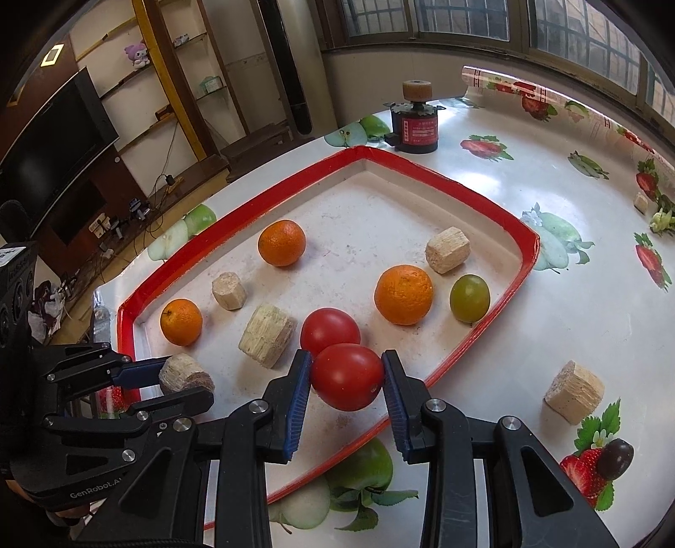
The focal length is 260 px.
Query: Along the viewing direction, how far away is the surface at (477,279) (metres)?
Result: 0.136 meters
Query: Along the viewing direction, how far away is the surface at (432,322) (metres)?
Result: 0.152 meters
Query: Please report the distance between the lens and the surface at (302,354). (in metres)
Result: 0.113 meters
Query: What is the depth separation between the surface at (236,200) and the surface at (436,76), the farther of the two (metres)?
Result: 0.715 meters
